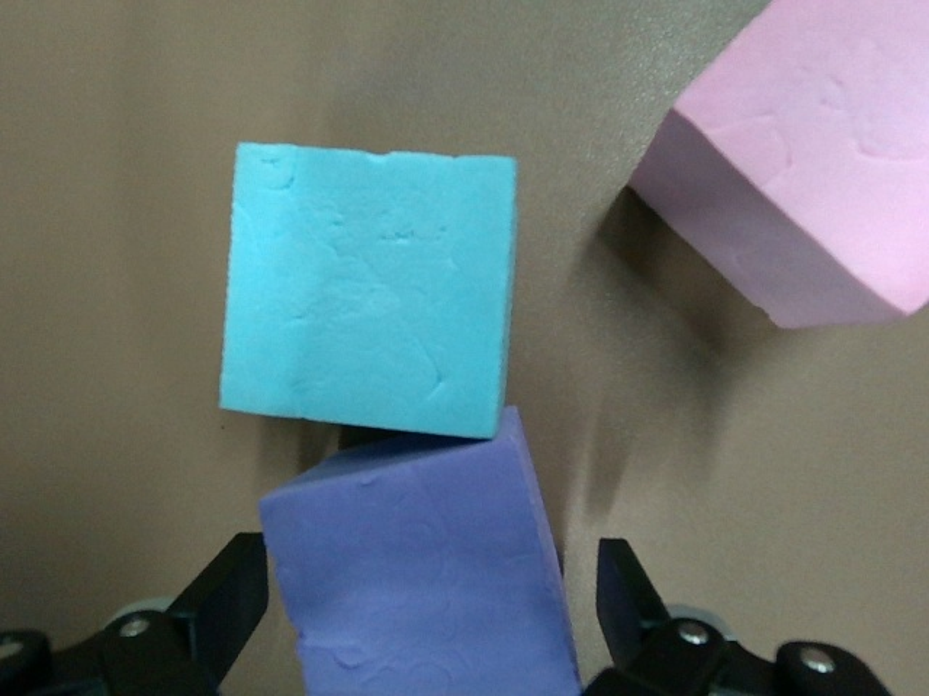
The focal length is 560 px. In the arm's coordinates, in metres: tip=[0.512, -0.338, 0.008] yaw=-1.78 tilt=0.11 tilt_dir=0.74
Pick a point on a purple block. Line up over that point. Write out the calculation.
Purple block: at (411, 547)
Where the gripper would land: (433, 566)
Error right in the image ≈ 0.002 m
Error up in the image ≈ 0.022 m
Image right, in the arm's axes = (cos(yaw), sin(yaw)) = (cos(-1.78), sin(-1.78)) = (-0.208, -0.978)
Image up, in the arm's axes = (-sin(yaw), cos(yaw)) = (0.978, -0.208)
Move = error right * image right + error up * image up = 0.002 * (-0.208, -0.978) + 0.022 * (0.978, -0.208) = (0.021, -0.007) m
New position = tip + move = (0.512, -0.338) + (0.021, -0.007) = (0.533, -0.345) m
Distance to move = sqrt(0.021^2 + (-0.007)^2) = 0.022 m
Lined up before moving (within 0.02 m)? 0.022 >= 0.02, so no
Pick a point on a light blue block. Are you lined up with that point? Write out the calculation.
Light blue block: at (369, 296)
Where the gripper would land: (433, 566)
Error right in the image ≈ -0.006 m
Error up in the image ≈ 0.075 m
Image right, in the arm's axes = (cos(yaw), sin(yaw)) = (cos(-1.78), sin(-1.78)) = (-0.208, -0.978)
Image up, in the arm's axes = (-sin(yaw), cos(yaw)) = (0.978, -0.208)
Move = error right * image right + error up * image up = -0.006 * (-0.208, -0.978) + 0.075 * (0.978, -0.208) = (0.075, -0.010) m
New position = tip + move = (0.512, -0.338) + (0.075, -0.010) = (0.587, -0.348) m
Distance to move = sqrt(0.075^2 + (-0.010)^2) = 0.076 m
Lined up (within 0.02 m)? 0.076 >= 0.02, so no
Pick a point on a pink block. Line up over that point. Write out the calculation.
Pink block: at (786, 163)
Where the gripper would land: (433, 566)
Error right in the image ≈ 0.079 m
Error up in the image ≈ 0.100 m
Image right, in the arm's axes = (cos(yaw), sin(yaw)) = (cos(-1.78), sin(-1.78)) = (-0.208, -0.978)
Image up, in the arm's axes = (-sin(yaw), cos(yaw)) = (0.978, -0.208)
Move = error right * image right + error up * image up = 0.079 * (-0.208, -0.978) + 0.100 * (0.978, -0.208) = (0.081, -0.098) m
New position = tip + move = (0.512, -0.338) + (0.081, -0.098) = (0.593, -0.436) m
Distance to move = sqrt(0.081^2 + (-0.098)^2) = 0.127 m
Lined up before moving (within 0.02 m)? 0.127 >= 0.02, so no
